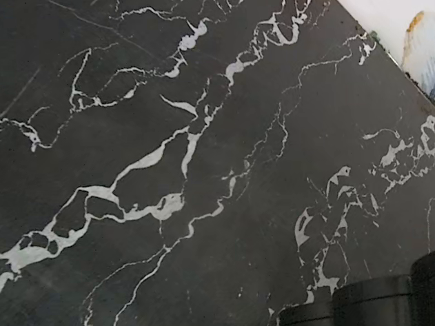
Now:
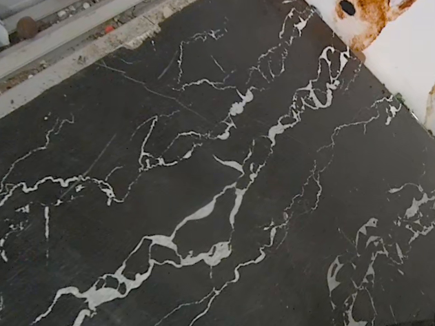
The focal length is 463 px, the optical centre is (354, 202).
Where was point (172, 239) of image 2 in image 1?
[112, 190]
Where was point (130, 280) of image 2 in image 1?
[62, 238]
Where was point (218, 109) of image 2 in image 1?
[165, 43]
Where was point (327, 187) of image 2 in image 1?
[293, 133]
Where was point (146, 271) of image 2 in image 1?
[82, 227]
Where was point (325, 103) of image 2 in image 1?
[290, 38]
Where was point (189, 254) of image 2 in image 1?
[134, 208]
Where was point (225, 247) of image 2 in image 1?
[177, 199]
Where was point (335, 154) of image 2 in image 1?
[302, 96]
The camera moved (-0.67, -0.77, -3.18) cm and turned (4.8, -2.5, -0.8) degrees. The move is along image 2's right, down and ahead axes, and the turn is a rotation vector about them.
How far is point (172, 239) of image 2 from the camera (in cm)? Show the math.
Same point in image 1: (112, 190)
Lens distortion: small
Corrected for the turn = (112, 190) rotated by (-4.8, 2.5, 0.8) degrees = (137, 225)
Shift in x = 137 − 172 = -35 px
Pixels from centre = 137 − 354 = -217 px
Depth = (focal length × move right − pixels from centre × move ahead) ÷ shift = (463 × (-0.67) − (-217) × (-3.18)) ÷ (-35) = (-310.21 − 690.06) ÷ (-35) = -1000.27 ÷ (-35) = 28.6 cm
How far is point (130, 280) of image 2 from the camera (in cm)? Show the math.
Same point in image 1: (62, 238)
Lens distortion: small, but non-square pixels can throw off triangulation
Depth by eye ≈ 26.7 cm
